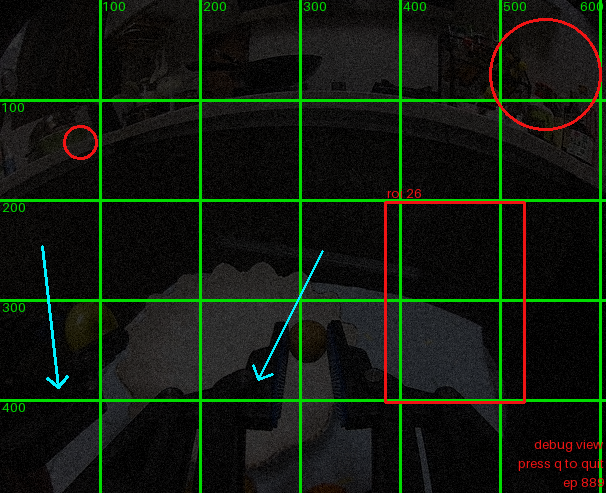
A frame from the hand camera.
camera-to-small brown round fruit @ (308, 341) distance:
11.5 centimeters.
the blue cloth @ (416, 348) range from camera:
30.3 centimeters.
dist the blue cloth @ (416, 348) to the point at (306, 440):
21.8 centimeters.
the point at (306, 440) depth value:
15.5 centimeters.
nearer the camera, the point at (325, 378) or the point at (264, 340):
The point at (325, 378).
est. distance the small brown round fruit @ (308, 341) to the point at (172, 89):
129.2 centimeters.
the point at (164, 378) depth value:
24.5 centimeters.
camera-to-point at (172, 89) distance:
89.5 centimeters.
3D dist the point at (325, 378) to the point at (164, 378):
20.2 centimeters.
